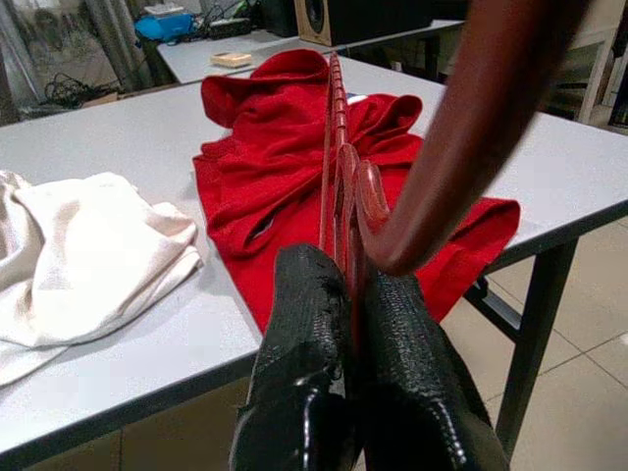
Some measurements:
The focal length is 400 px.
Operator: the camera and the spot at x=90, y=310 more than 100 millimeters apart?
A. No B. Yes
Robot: B
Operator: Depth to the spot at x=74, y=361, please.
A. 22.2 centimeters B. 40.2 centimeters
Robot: A
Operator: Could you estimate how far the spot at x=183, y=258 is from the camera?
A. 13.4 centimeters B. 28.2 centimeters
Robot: B
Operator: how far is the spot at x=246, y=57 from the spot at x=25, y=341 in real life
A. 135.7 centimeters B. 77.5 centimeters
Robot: B
